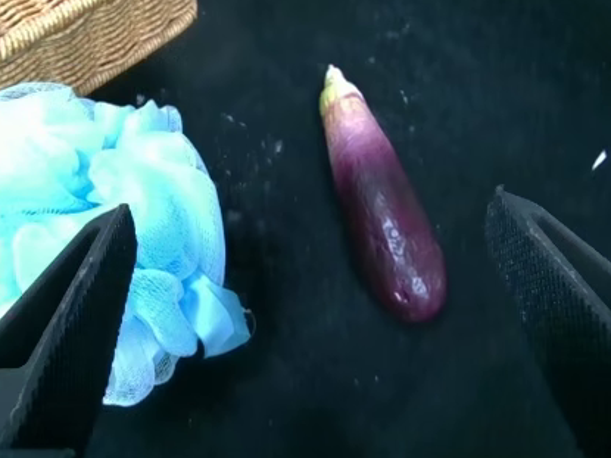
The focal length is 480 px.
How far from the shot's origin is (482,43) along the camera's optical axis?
36.5cm

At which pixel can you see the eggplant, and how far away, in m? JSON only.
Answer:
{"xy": [383, 218], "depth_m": 0.259}

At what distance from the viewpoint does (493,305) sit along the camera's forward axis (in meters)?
0.289

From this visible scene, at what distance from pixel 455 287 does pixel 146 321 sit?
0.189m

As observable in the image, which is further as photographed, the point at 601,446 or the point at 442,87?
the point at 442,87

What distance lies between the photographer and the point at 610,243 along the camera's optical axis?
0.325 metres

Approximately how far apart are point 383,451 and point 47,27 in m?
0.270

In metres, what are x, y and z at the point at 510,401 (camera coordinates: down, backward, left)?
(0.095, -0.270, -0.113)

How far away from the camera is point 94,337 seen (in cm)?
9.1

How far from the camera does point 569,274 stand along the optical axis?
91 mm

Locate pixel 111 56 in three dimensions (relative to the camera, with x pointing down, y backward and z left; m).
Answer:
(-0.102, -0.274, 0.116)

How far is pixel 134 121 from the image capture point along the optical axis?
193 mm

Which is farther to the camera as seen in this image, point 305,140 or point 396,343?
point 305,140

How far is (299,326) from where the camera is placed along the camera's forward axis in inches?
10.25

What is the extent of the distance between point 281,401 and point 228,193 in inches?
4.70

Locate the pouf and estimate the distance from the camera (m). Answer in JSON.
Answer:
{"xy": [44, 239], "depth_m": 0.149}

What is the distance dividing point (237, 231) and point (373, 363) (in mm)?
104

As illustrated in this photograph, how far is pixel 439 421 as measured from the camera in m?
0.258

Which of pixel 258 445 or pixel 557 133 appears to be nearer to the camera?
pixel 258 445
